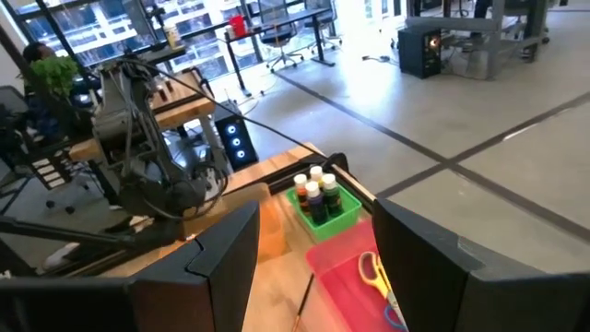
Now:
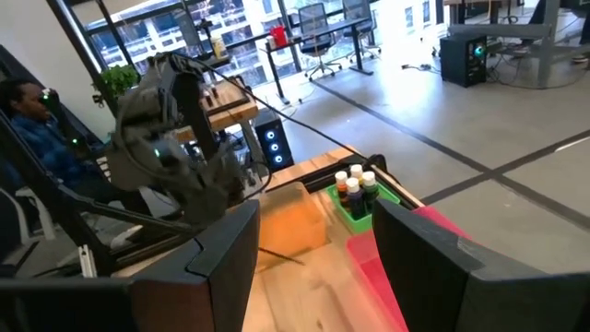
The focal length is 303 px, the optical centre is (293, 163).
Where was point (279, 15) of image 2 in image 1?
[238, 3]
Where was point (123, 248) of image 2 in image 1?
[62, 267]
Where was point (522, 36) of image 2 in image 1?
[472, 29]
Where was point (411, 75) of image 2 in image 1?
[371, 66]
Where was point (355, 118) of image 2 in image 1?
[317, 110]
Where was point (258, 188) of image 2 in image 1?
[216, 192]
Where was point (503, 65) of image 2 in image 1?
[456, 58]
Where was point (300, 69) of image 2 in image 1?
[262, 60]
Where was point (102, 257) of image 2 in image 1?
hidden
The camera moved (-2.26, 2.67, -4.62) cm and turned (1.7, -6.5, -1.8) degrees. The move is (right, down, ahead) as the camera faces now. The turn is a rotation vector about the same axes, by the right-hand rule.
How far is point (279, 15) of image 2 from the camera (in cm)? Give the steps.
In image 1: (238, 3)
Lens distortion: small
Without the rotation = (238, 3) rotated by (-1.7, 6.5, 1.8) degrees = (278, 15)
Shift in x = 278 - 279 = -1 px, too small to triangulate
Depth by eye ≈ 453.0 cm
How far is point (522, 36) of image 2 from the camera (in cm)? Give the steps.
In image 1: (472, 29)
Lens distortion: small
Without the rotation = (472, 29) rotated by (-1.7, 6.5, 1.8) degrees = (524, 36)
Shift in x = 524 - 522 = 2 px, too small to triangulate
Depth by eye ≈ 286.1 cm
